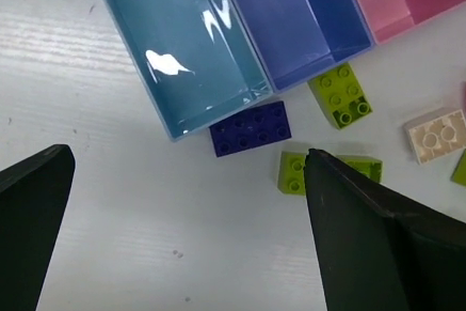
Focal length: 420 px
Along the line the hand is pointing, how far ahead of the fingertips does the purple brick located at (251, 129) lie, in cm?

~12 cm

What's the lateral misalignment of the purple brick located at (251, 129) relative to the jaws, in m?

right 0.05 m

